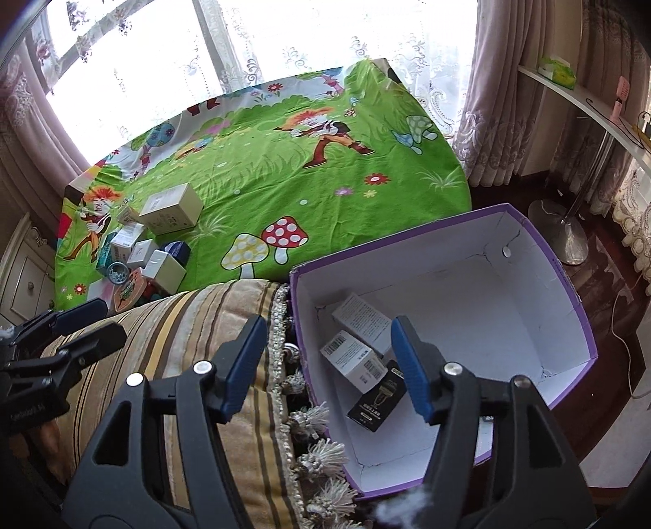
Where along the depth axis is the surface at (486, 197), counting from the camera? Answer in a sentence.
The photo places the surface at (486, 197) at a depth of 1.035 metres.
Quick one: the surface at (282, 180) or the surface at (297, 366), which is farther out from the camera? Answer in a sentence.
Of the surface at (297, 366) and the surface at (282, 180), the more distant from the viewpoint is the surface at (282, 180).
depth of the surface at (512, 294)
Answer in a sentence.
Seen from the camera, the surface at (512, 294) lies at a depth of 0.300 metres.
